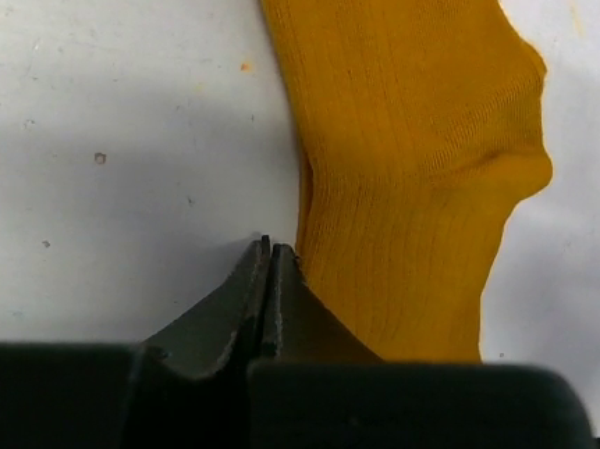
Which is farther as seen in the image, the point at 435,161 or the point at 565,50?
the point at 565,50

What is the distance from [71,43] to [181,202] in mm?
45

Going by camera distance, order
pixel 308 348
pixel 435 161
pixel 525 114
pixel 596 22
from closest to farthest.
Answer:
pixel 308 348 → pixel 435 161 → pixel 525 114 → pixel 596 22

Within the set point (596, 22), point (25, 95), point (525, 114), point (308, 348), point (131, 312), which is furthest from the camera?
point (596, 22)

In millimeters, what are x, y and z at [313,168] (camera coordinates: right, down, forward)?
(4, -16, 153)

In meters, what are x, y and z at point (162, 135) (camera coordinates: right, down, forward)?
(-0.034, -0.022, 0.132)

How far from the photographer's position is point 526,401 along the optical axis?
33mm

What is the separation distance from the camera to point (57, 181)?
4.79 inches

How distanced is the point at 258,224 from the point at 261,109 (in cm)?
3.2

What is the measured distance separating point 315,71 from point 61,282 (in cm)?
8.3

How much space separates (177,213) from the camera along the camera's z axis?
13.9cm

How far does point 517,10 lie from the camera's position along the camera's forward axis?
18.7 centimetres

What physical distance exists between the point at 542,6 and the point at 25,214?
184 mm

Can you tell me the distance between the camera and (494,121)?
0.602 feet

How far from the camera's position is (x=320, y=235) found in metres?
0.16

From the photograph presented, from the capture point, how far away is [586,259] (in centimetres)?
24.5

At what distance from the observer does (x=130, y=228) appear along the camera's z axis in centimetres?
13.3

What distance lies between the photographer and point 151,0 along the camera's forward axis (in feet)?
0.40

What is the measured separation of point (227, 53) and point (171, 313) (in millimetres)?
69

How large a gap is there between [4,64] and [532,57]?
0.549 feet

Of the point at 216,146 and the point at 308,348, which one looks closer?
the point at 308,348

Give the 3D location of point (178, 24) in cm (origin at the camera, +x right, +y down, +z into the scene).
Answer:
(-2.9, -4.8, 12.8)

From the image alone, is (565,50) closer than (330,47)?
No
